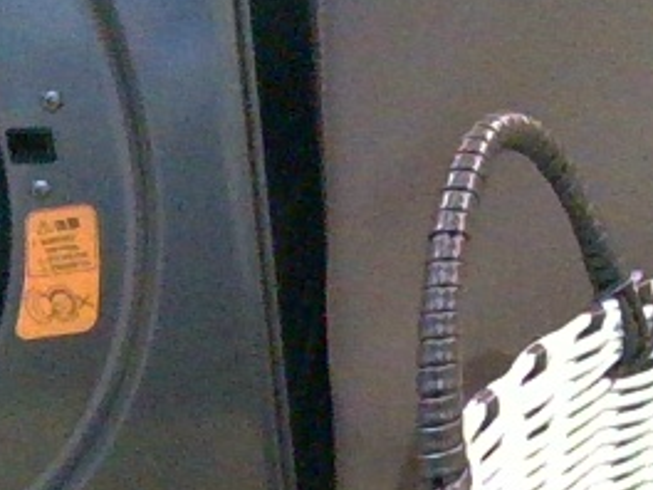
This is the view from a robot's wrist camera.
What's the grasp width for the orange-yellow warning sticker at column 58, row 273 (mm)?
I'd say 34 millimeters.
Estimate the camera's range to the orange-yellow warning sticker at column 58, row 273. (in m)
Close to 0.427 meters.
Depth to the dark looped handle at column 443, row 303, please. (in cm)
About 24.4 centimeters.
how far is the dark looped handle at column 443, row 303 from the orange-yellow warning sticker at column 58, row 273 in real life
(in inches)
Best guess: 9.5 inches.
